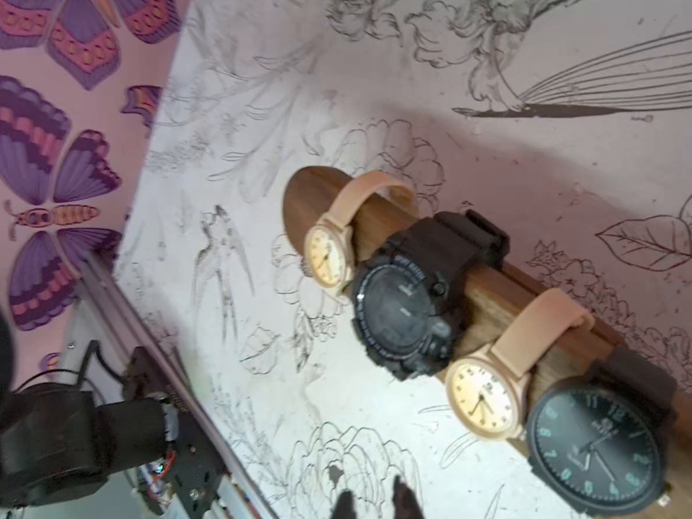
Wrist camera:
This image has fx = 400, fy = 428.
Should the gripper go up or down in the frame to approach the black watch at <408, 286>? up
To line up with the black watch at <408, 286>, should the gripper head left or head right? right
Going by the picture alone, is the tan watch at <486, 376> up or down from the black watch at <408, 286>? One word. down
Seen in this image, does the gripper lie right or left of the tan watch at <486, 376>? left
